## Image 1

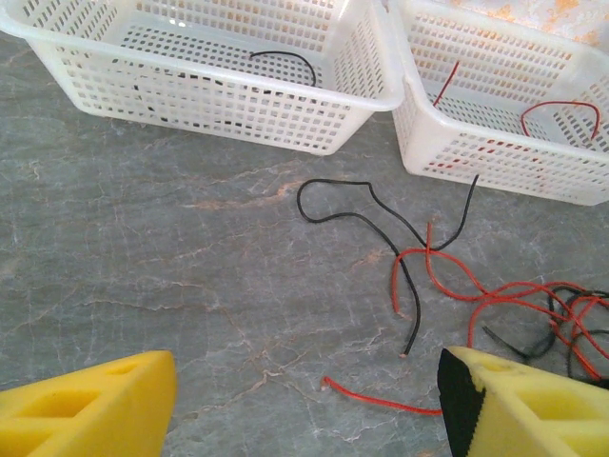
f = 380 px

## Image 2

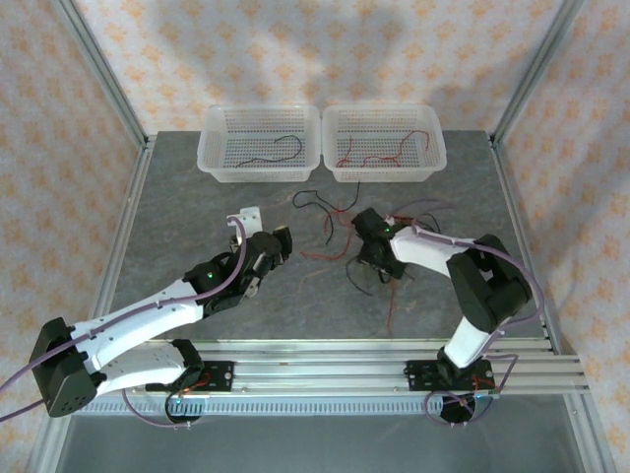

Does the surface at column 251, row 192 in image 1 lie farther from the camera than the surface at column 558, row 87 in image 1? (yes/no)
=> no
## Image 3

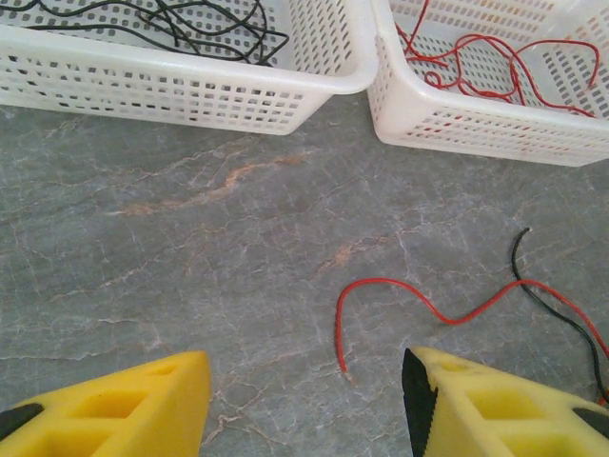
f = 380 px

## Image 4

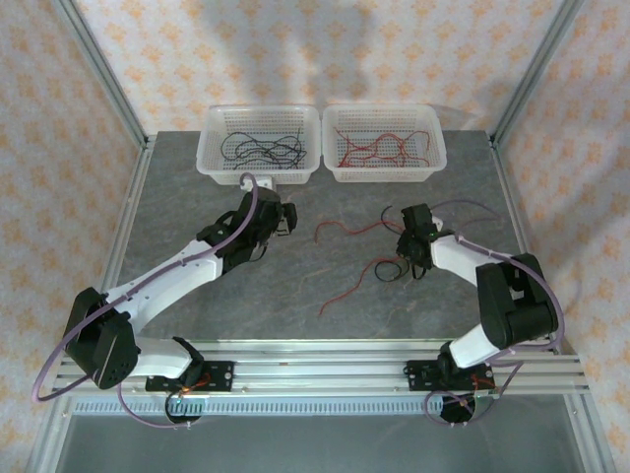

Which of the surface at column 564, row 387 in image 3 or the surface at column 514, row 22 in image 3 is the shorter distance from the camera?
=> the surface at column 564, row 387 in image 3
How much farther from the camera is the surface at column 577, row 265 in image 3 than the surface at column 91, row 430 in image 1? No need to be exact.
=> 33 centimeters
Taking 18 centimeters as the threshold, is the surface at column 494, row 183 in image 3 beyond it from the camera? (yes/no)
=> yes
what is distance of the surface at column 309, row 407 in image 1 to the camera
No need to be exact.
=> approximately 27 centimeters
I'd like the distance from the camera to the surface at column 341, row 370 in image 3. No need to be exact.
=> approximately 28 centimeters
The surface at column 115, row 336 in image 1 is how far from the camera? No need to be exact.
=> approximately 27 centimeters
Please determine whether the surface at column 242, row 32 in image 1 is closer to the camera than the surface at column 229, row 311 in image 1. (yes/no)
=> no
